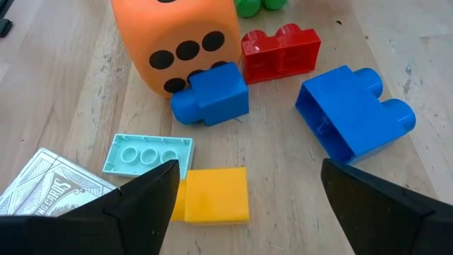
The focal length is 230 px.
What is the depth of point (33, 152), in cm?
19.6
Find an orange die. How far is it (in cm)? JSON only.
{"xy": [180, 32], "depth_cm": 14.5}
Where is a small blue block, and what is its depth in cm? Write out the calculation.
Position in the image: (139, 152)
Endpoints: (108, 154), (192, 159)
Size in the image = √((192 - 108)² + (159 - 154)²) = 84 px
Physical size ≈ 6.5 cm
Depth = focal length × physical size / size in the image = 230 × 6.5 / 84 = 17.8 cm
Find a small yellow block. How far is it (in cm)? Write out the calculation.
Position in the image: (216, 188)
Endpoints: (185, 195), (247, 195)
Size in the image = 247 - 185 = 62 px
Physical size ≈ 3.7 cm
Depth = focal length × physical size / size in the image = 230 × 3.7 / 62 = 13.7 cm
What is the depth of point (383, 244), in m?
0.069
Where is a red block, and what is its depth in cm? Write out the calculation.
Position in the image: (280, 56)
Endpoints: (243, 58), (320, 43)
Size in the image = √((320 - 243)² + (58 - 43)²) = 78 px
Physical size ≈ 6.3 cm
Depth = focal length × physical size / size in the image = 230 × 6.3 / 78 = 18.6 cm
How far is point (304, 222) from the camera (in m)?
0.153
